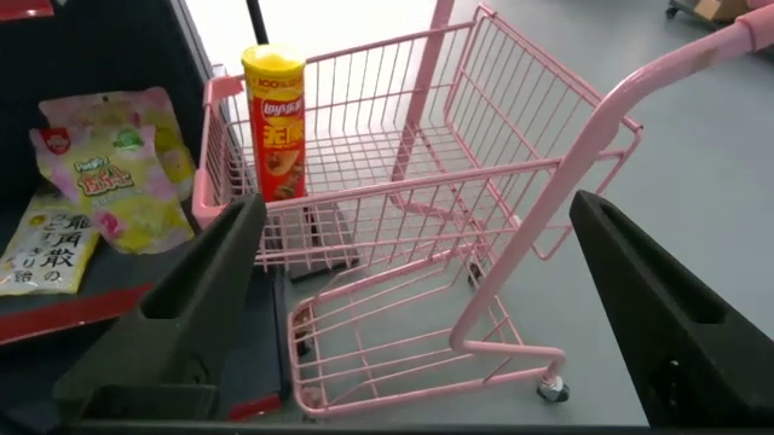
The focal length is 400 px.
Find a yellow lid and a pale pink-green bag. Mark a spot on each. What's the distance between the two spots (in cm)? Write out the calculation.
Yellow lid: pixel (273, 58), depth ≈ 43.0 cm
Pale pink-green bag: pixel (115, 169), depth ≈ 55.5 cm
Offset across the image ≈ 27.6 cm
Depth offset = 55.5 − 43.0 = 12.5 cm
Distance = √(offset across the image² + depth offset²) = √(27.6² + 12.5²) = 30.3 cm
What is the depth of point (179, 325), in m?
0.072
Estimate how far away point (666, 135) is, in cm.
173.2
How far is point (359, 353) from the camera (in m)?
0.980
